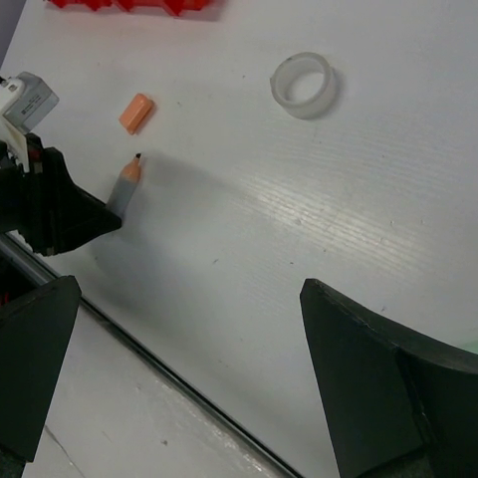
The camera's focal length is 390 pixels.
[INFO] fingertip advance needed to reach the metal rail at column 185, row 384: 4.3cm
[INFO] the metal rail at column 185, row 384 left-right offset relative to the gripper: left 1.0cm
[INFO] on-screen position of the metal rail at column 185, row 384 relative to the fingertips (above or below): below
